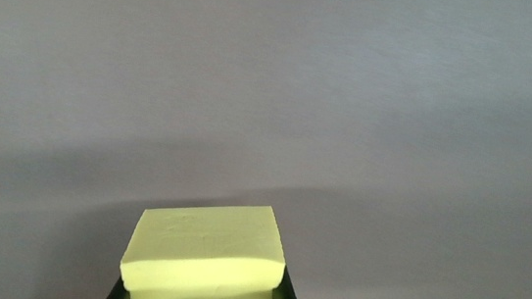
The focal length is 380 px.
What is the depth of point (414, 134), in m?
0.25
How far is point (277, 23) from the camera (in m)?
0.25
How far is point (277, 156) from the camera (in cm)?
25.2
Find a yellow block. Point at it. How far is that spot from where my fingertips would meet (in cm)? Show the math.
Where the fingertips would meet: pixel (205, 281), depth ≈ 16.4 cm
Yellow block: pixel (203, 269), depth ≈ 12.9 cm
Forward = object depth − fingertip depth = 12.9 − 16.4 = -3.5 cm
Right of the fingertips ≈ 0.2 cm
Down from the fingertips ≈ -1.7 cm
Total distance = √(forward² + right² + down²) = √((-3.5)² + 0.2² + (-1.7)²) = 3.9 cm
